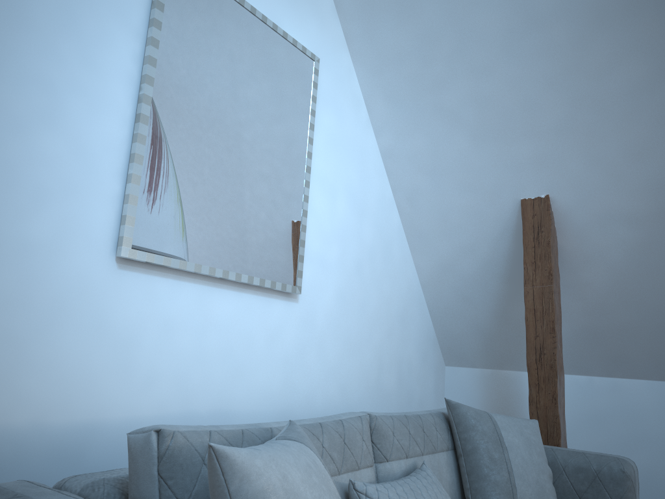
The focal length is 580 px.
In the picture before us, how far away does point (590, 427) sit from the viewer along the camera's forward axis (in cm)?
342

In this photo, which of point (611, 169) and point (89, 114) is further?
point (611, 169)

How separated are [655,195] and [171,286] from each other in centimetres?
229

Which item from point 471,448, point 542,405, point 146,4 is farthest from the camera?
point 542,405

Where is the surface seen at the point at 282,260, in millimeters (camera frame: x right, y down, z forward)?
(-224, 51, 2564)

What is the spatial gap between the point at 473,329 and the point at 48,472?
269 centimetres

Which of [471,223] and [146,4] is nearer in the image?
[146,4]

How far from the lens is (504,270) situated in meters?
3.40

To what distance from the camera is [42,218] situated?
5.63ft

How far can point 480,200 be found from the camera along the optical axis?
10.6ft

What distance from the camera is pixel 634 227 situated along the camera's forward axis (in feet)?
9.54

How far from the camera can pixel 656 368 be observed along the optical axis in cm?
324

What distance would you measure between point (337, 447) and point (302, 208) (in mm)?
1239

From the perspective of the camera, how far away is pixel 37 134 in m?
1.72

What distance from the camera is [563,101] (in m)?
2.77

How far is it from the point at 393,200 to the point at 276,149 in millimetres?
1140

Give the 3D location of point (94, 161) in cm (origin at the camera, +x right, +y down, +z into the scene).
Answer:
(-77, -28, 186)

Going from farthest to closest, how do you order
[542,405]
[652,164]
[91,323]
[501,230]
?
[501,230], [542,405], [652,164], [91,323]

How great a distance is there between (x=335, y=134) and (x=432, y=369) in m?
1.75

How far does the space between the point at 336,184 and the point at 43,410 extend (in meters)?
1.78

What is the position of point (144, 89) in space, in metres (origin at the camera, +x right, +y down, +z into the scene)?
(-0.65, -0.55, 2.00)

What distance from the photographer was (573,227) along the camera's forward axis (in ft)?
10.0

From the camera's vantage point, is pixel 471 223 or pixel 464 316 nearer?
pixel 471 223
